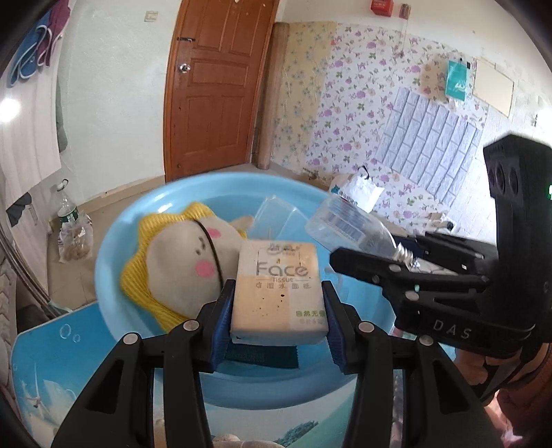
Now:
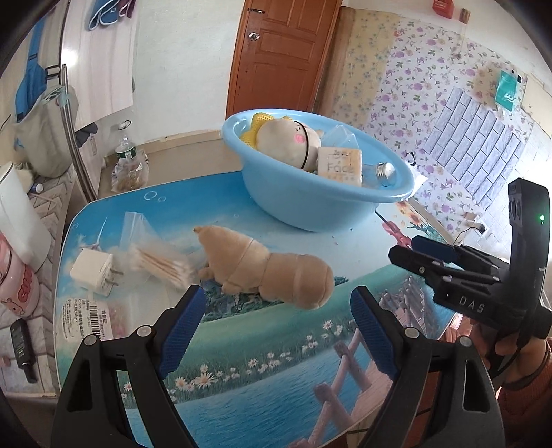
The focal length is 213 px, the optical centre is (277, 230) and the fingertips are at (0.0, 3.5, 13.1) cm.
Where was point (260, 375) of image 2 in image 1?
out of view
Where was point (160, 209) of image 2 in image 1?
[76, 354]
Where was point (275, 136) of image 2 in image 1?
[166, 273]
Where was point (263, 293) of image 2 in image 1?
out of view
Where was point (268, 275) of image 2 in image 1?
out of view
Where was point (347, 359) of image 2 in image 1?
out of view
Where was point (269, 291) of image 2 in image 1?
out of view
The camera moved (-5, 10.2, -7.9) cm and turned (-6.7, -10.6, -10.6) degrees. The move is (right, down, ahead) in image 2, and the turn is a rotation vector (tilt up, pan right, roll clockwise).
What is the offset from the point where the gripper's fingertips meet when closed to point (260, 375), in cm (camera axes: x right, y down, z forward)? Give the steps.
Same point in image 1: out of view, so can't triangulate
Estimated depth ≈ 13.6 cm
Right of the camera ≈ -1.3 cm
Down from the camera ≈ 11.2 cm
Offset = (right, down, depth) − fingertips = (-1.3, 11.2, 13.6) − (0.0, 3.5, 13.1) = (-1.3, 7.7, 0.5) cm
Between the fingers? no
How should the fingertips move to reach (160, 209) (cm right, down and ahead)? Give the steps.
Same point in image 1: (76, 354)
Lens distortion: too large to triangulate
Estimated depth ≈ 24.2 cm
Right of the camera ≈ -14.9 cm
Down from the camera ≈ -2.7 cm
Offset = (right, down, depth) − fingertips = (-14.9, -2.7, 24.2) − (0.0, 3.5, 13.1) = (-14.9, -6.2, 11.1) cm
Between the fingers? no
